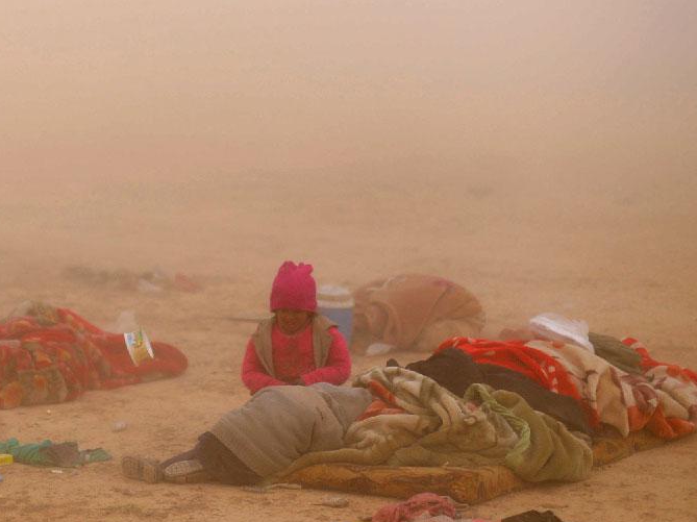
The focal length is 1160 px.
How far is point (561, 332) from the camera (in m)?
6.91
